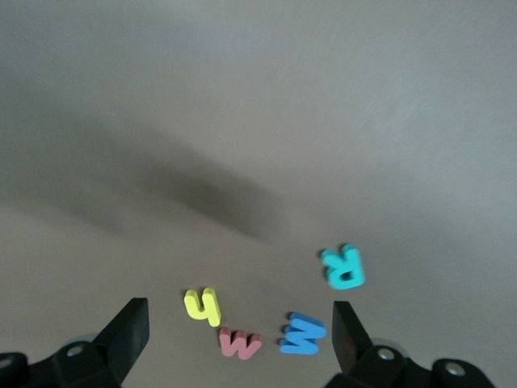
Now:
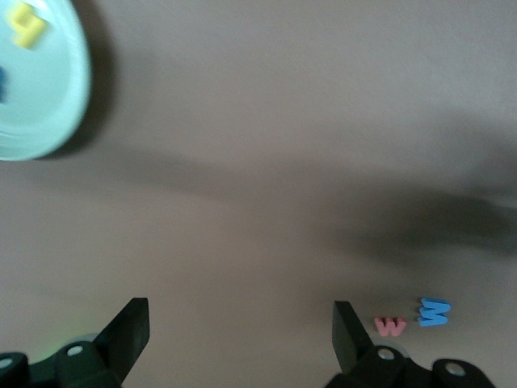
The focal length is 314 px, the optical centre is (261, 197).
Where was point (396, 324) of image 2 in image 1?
[248, 343]
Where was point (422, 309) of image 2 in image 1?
[288, 330]
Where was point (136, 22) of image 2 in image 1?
out of view
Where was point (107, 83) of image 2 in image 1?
out of view
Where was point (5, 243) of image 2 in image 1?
out of view
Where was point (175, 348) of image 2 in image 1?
out of view
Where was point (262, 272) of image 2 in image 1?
[55, 217]
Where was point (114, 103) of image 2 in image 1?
out of view
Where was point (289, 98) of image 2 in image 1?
out of view
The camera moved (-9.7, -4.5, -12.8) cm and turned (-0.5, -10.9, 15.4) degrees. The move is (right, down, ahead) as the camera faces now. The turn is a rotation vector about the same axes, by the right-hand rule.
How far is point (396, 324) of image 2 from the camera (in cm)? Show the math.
Match in image 1: (248, 343)
Lens distortion: small
Without the rotation = (248, 343) rotated by (0.5, 10.9, -15.4) degrees = (347, 333)
Parallax in x = 347 - 396 = -49 px
Pixels from centre = 347 - 261 = 86 px
Depth = (focal length · move right - pixels from centre · move ahead) / parallax = (314 · (-9.7) - 86 · (-12.8)) / (-49) = (-3045.8 - (-1100.8)) / (-49) = -1945 / (-49) = 39.7 cm
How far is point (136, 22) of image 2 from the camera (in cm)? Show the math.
Match in image 1: out of view, so can't triangulate
Depth by eye ≈ 27.7 cm
